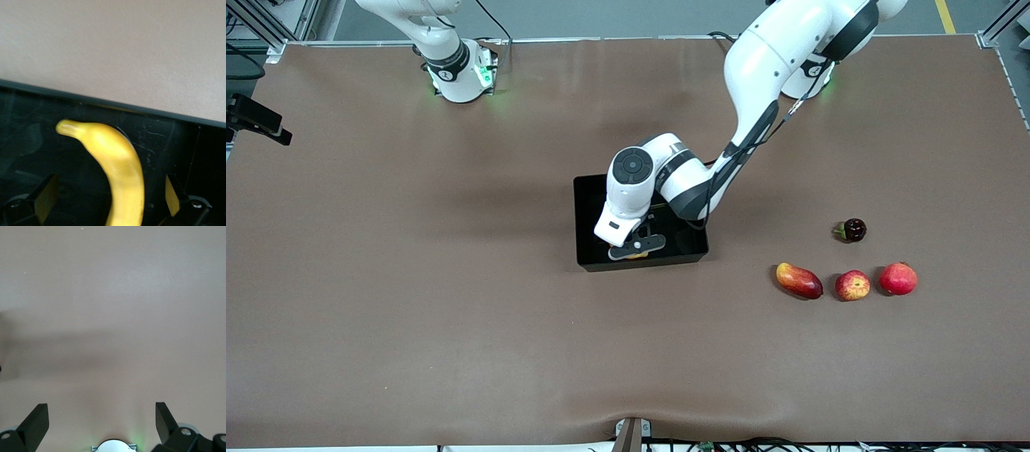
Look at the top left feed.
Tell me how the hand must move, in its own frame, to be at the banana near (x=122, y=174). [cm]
Move the gripper 0.9 cm to the right, 0.2 cm up and 1.5 cm forward.

